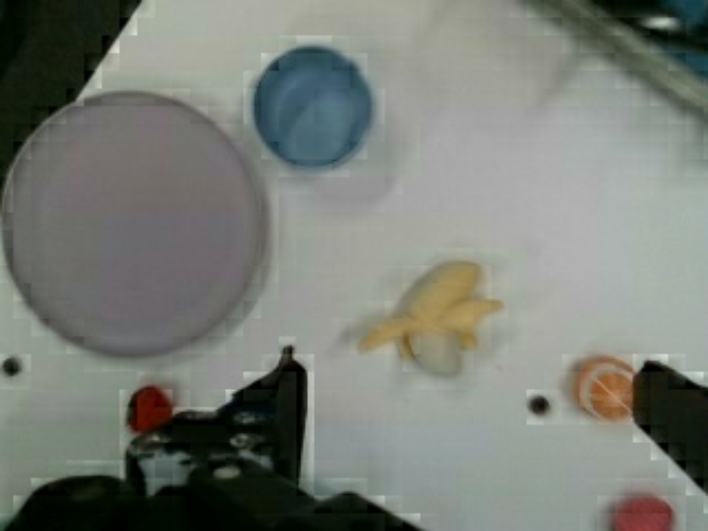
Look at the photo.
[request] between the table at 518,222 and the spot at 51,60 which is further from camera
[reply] the spot at 51,60
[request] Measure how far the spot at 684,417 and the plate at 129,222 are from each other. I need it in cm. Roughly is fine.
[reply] 53 cm
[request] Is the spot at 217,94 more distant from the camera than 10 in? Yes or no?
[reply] yes
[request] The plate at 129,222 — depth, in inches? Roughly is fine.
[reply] 23 in
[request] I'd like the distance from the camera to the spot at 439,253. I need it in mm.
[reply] 642 mm
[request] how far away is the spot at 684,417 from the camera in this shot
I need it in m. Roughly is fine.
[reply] 0.15 m
